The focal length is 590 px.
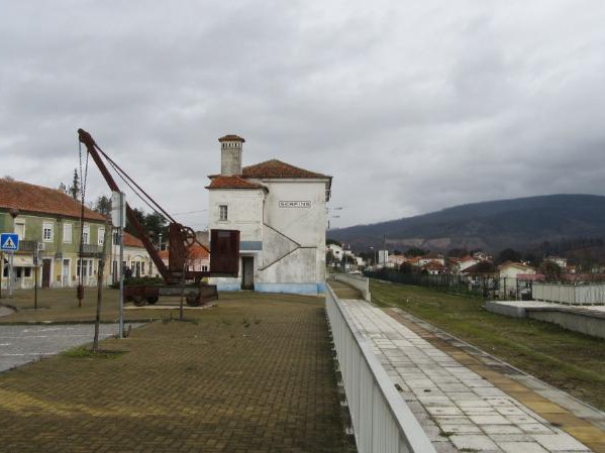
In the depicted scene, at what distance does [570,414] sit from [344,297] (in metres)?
24.6

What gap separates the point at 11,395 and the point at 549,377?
792 centimetres

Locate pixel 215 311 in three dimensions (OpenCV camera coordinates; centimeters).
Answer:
(-321, 315, 2219)

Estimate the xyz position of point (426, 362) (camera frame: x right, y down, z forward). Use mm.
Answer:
(2106, 2310, 9953)

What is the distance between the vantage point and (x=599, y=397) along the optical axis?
26.6 ft

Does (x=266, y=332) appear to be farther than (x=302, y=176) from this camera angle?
No

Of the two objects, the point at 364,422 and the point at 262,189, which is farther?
the point at 262,189

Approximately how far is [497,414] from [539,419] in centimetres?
44

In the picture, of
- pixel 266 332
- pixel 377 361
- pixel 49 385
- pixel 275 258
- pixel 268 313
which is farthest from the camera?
pixel 275 258

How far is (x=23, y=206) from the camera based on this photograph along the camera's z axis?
50.1 metres

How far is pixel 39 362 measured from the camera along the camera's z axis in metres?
10.0

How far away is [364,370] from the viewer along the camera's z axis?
4.30 m

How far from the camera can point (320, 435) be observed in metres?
5.76

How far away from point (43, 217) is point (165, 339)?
4273 cm

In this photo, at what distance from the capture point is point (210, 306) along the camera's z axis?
2472 centimetres

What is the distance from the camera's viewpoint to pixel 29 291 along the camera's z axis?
42.1m

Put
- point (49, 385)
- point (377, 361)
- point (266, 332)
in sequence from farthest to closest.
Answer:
point (266, 332)
point (49, 385)
point (377, 361)

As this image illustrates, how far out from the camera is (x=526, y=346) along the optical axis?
14348 mm

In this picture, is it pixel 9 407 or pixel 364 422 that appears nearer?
pixel 364 422

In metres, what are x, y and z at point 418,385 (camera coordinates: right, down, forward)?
(1.58, 2.17, 7.99)

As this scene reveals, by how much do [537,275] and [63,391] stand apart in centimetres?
6379

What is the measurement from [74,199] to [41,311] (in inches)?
1552

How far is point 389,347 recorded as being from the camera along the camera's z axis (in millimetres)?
12043
